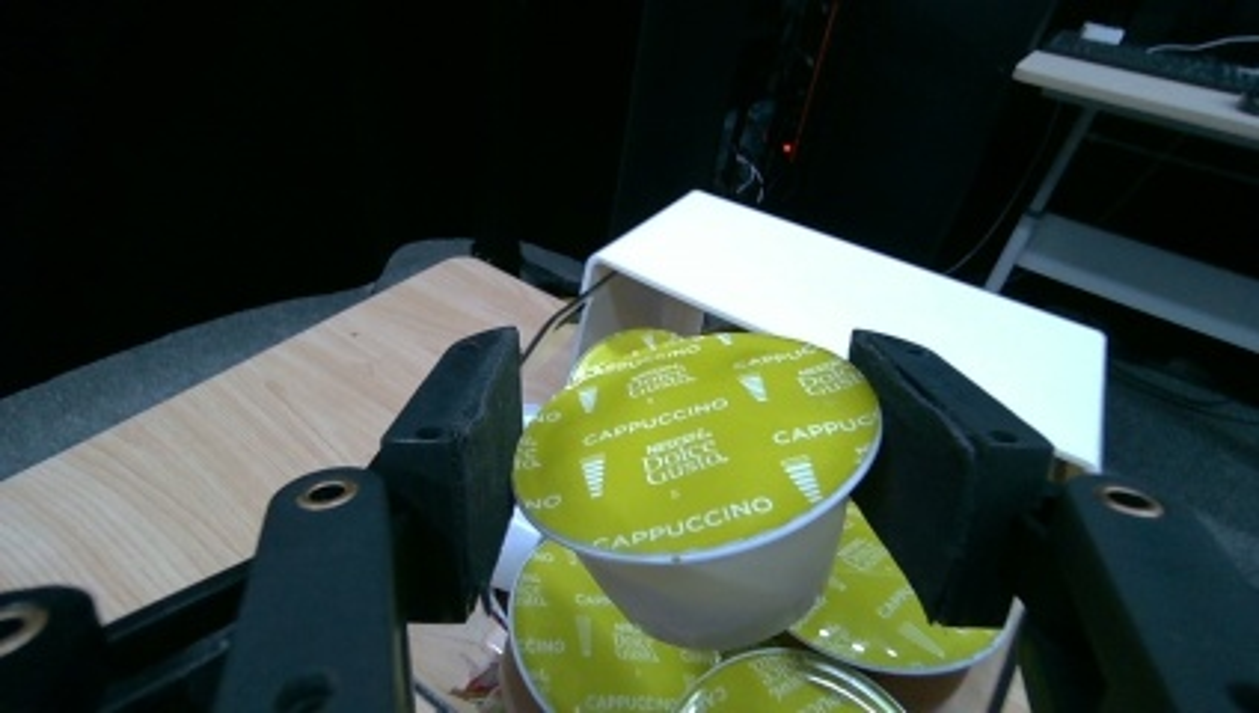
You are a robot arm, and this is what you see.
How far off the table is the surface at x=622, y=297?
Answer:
23.6 cm.
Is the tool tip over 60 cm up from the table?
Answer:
Nope.
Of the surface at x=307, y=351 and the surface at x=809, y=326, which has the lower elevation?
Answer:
The surface at x=307, y=351.
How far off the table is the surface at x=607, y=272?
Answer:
24.2 cm.
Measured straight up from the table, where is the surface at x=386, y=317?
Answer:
0.0 cm.
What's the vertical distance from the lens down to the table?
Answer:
34.7 cm.
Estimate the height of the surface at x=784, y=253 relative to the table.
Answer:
24.9 cm.
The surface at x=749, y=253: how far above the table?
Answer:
24.9 cm.
